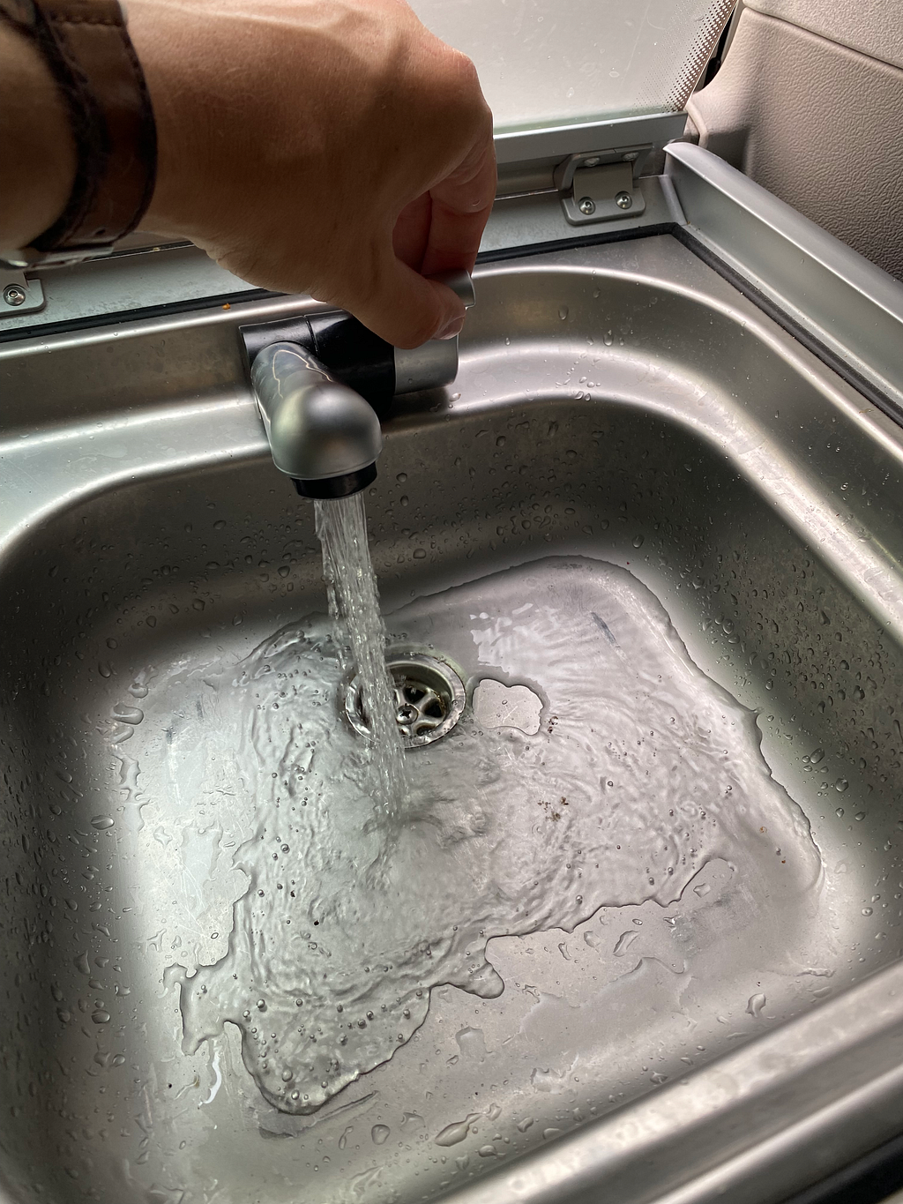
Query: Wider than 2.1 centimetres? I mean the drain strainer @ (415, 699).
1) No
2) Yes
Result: 2) Yes
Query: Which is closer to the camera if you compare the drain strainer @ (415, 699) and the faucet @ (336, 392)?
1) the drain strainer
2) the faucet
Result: 2) the faucet
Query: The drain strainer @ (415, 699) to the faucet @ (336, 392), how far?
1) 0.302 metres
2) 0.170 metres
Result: 2) 0.170 metres
